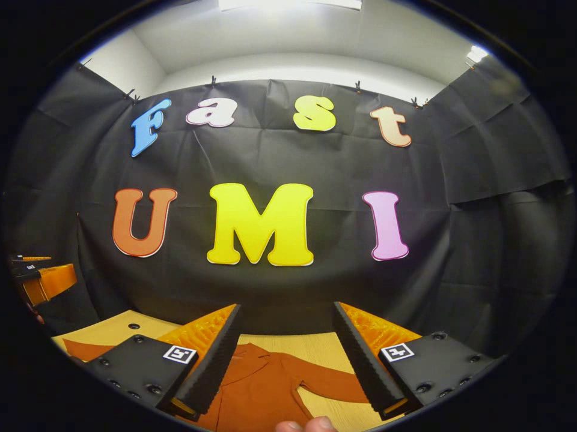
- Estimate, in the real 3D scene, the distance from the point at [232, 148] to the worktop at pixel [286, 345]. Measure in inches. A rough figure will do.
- Straight line: 34 inches.
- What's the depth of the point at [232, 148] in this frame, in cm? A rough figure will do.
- Maybe 68 centimeters.
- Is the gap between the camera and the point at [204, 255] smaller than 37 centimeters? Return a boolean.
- False
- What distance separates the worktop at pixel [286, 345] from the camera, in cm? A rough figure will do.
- 55 centimeters.
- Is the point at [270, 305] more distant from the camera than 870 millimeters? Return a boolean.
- False
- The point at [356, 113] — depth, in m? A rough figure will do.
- Around 0.82 meters.
